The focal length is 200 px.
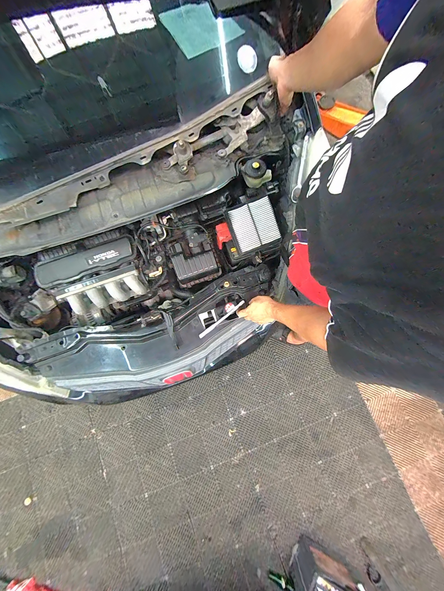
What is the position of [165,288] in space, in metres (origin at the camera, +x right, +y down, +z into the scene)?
(-0.253, -0.031, 0.922)

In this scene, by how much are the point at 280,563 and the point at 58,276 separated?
1865 mm

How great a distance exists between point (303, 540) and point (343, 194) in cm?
181.7

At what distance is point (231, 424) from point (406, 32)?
60.40 inches

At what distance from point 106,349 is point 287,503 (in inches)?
55.35

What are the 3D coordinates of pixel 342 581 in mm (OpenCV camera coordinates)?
(594, 1407, 1007)

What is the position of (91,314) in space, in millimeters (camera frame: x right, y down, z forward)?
(-551, 81, 866)

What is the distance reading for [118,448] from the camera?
128.7 centimetres

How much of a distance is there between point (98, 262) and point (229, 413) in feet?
3.799

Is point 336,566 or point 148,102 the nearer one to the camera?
point 148,102

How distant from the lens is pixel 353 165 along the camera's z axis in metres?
0.227

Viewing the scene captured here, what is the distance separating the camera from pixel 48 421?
4.337 ft

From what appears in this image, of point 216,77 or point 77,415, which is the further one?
point 77,415

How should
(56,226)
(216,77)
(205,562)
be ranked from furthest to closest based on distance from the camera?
(205,562)
(216,77)
(56,226)

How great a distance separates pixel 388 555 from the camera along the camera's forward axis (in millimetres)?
1152

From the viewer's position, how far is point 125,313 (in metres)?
0.950

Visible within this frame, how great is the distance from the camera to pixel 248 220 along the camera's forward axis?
0.697 metres

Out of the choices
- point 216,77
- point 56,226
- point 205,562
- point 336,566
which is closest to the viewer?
point 56,226

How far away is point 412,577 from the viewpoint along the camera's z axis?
1115 mm

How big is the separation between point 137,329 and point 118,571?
1582 millimetres

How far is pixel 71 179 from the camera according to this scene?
60.1 centimetres

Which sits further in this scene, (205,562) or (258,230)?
(205,562)

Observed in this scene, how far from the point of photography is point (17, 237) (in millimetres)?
616
